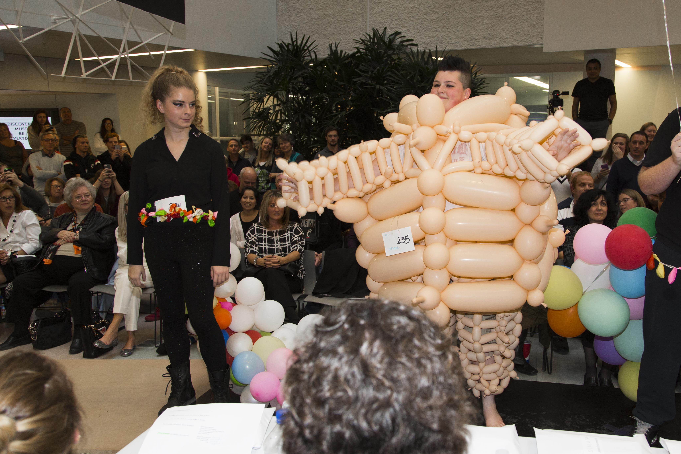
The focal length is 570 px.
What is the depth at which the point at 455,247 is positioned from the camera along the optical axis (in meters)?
2.17

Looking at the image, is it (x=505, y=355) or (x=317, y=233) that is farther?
(x=317, y=233)

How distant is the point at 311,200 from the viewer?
232 centimetres

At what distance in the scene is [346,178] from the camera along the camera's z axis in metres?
2.28

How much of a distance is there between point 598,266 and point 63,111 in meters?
7.32

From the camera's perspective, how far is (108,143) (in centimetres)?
684

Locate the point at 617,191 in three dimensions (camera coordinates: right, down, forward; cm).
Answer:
(226, -29, 458)

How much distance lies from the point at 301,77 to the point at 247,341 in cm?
418

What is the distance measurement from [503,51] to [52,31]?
5299mm

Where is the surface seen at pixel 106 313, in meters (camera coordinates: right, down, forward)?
(-1.81, 0.67, 4.56)

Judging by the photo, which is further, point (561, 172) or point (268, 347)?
point (268, 347)

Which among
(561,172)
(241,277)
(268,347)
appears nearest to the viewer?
(561,172)

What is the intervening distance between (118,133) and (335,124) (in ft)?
13.5

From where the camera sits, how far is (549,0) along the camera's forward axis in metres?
6.59

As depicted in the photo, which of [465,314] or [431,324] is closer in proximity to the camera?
[431,324]

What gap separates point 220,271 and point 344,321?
1.82 meters

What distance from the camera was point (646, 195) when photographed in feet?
13.0

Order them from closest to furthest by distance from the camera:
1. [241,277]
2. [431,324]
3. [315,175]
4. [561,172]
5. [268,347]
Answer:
1. [431,324]
2. [561,172]
3. [315,175]
4. [268,347]
5. [241,277]

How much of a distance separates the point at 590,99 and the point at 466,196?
4860 mm

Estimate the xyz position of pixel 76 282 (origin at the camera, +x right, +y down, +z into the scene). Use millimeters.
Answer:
(-1890, 397, 4220)

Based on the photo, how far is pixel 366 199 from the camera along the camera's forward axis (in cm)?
240

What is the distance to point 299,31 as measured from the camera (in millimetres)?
8440

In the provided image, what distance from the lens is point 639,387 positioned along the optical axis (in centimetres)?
227
